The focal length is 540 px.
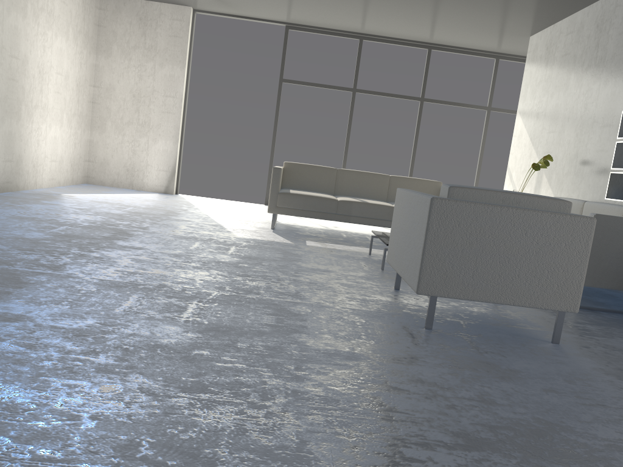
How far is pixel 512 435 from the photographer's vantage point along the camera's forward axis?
1.49m

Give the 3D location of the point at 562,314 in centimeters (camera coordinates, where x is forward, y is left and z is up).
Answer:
(245, -114, -37)

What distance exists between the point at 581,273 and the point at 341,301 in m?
1.11

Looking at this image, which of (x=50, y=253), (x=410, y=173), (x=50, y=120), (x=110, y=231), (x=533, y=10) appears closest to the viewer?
(x=50, y=253)

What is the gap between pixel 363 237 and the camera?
214 inches

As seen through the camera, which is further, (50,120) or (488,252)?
(50,120)

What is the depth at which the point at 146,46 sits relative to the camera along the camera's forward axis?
7.17m

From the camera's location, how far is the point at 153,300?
2.33 meters

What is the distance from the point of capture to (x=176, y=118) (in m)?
7.31

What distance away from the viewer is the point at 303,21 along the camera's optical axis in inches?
281

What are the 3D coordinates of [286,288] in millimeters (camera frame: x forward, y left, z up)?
(2857, 134, -292)

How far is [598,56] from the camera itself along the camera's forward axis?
4897 millimetres

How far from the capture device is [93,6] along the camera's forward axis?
6925 mm

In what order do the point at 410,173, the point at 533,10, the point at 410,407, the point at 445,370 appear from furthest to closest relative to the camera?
the point at 410,173 → the point at 533,10 → the point at 445,370 → the point at 410,407

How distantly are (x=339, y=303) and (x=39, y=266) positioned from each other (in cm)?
149

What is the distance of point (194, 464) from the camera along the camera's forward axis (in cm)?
116

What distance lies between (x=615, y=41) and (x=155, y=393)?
489cm

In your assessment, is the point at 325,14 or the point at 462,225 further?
the point at 325,14

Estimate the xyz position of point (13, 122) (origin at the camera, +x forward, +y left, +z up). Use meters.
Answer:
(5.31, 2.94, 1.09)

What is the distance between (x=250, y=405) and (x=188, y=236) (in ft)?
9.21

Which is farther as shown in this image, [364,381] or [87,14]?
[87,14]

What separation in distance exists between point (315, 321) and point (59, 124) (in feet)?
17.3

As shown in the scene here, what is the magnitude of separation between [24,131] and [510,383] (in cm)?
541
